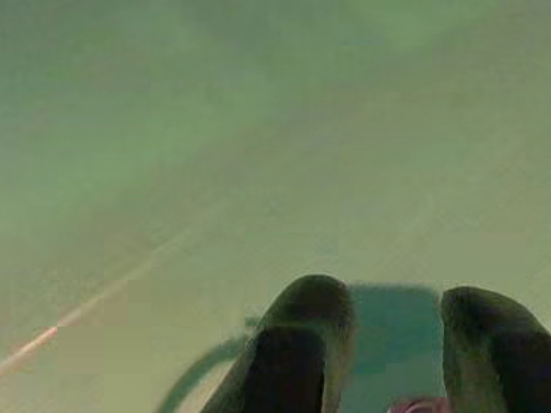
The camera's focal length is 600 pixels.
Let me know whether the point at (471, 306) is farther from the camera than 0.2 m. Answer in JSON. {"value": false}
